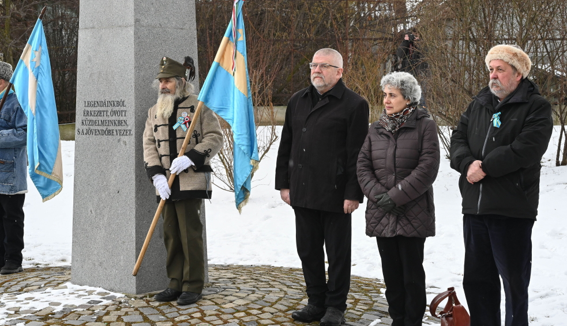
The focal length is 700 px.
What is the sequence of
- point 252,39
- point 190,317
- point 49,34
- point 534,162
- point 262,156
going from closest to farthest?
point 534,162, point 190,317, point 262,156, point 252,39, point 49,34

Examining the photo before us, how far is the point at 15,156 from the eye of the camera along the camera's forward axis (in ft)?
22.5

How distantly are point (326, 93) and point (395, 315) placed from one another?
1658 millimetres

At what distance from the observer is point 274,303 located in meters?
5.61

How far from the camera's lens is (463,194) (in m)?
4.43

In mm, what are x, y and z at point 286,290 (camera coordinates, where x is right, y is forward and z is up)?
(25, 6148, -1124)

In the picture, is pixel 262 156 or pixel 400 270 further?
pixel 262 156

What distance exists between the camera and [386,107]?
15.8 ft

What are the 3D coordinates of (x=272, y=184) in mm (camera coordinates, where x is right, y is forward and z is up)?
(-195, 12370, -384)

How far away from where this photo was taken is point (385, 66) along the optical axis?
14.1 meters

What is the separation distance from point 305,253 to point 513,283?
1560 mm

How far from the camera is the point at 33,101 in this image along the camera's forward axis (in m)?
6.34

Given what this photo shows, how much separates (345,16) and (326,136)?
11.0 m

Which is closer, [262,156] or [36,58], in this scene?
[36,58]

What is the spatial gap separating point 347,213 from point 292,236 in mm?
4382

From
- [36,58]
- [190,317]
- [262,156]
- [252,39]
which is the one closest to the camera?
[190,317]

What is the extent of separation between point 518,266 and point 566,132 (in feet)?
24.3

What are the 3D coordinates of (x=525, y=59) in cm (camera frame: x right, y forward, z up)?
(146, 427, 63)

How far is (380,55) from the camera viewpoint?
42.7ft

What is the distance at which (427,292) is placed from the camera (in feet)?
21.0

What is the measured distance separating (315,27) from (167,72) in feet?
33.7

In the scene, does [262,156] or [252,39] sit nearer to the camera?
[262,156]

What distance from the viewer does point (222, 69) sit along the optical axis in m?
5.66
